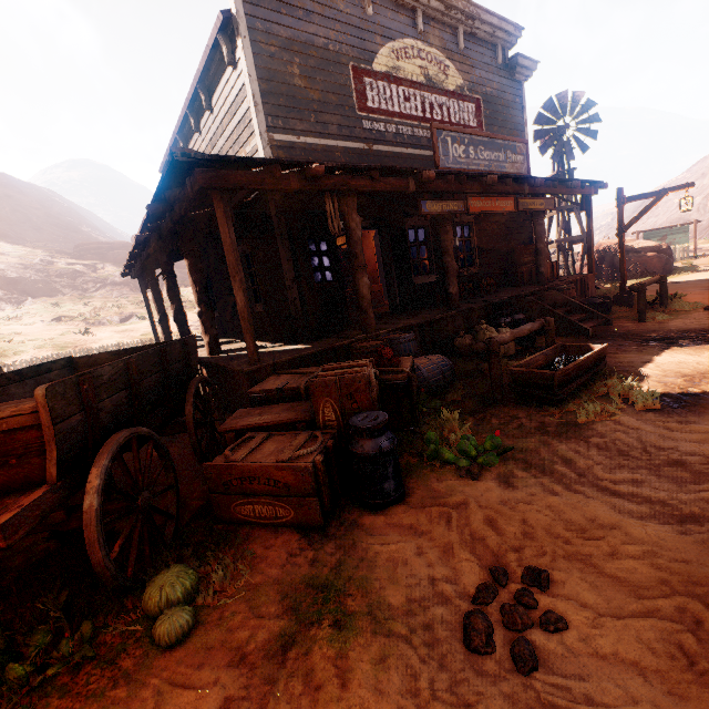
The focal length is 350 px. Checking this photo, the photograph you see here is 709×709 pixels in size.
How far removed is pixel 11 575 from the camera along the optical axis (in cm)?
302

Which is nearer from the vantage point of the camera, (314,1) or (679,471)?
(679,471)

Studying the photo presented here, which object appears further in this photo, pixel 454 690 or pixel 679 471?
pixel 679 471

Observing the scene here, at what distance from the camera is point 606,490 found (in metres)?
2.85

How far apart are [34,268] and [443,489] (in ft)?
166

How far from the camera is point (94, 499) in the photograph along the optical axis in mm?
2219

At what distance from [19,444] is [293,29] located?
8.75 metres

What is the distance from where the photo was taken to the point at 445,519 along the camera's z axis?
283 centimetres

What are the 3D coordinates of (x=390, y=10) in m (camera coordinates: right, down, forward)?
(0.87, -8.35, 8.60)

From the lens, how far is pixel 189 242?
6727 millimetres

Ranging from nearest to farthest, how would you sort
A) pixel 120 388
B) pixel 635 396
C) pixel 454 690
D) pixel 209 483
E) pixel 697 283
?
pixel 454 690 < pixel 120 388 < pixel 209 483 < pixel 635 396 < pixel 697 283

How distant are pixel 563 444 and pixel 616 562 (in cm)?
151

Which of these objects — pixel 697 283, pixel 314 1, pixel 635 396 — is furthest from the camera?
pixel 697 283

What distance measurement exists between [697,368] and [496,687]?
217 inches

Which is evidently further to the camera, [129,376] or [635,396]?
[635,396]

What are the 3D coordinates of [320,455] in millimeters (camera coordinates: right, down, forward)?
(-286, 859, 3006)

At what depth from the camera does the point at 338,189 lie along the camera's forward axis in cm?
567

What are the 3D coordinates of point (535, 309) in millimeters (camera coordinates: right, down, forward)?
(4291, -1063, 8398)

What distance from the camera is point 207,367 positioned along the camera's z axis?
713 centimetres

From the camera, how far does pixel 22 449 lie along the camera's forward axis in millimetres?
2295

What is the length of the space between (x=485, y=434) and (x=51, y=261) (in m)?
53.1

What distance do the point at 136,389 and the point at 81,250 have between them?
56139 millimetres

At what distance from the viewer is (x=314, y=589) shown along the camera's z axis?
7.74 ft
